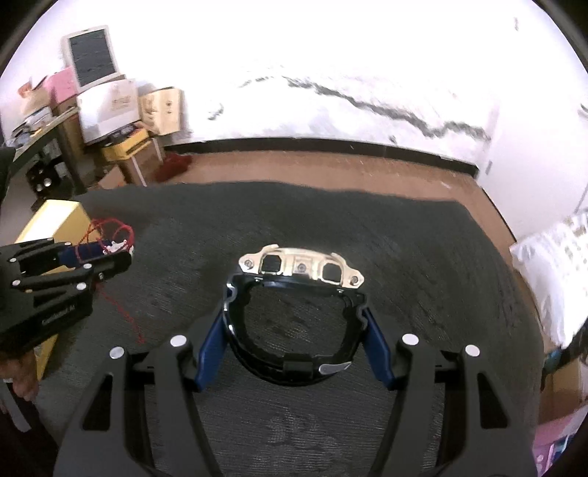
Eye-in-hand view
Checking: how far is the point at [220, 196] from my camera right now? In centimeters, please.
Approx. 38.3 centimeters.
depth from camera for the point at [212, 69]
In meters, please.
Approx. 1.089 meters.
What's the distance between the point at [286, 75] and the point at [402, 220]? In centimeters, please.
Approx. 128.9 centimeters.
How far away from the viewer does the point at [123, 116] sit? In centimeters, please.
Approx. 100.0 centimeters.
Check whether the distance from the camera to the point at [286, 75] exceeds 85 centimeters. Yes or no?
Yes.
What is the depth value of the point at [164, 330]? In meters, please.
Approx. 0.214 meters.
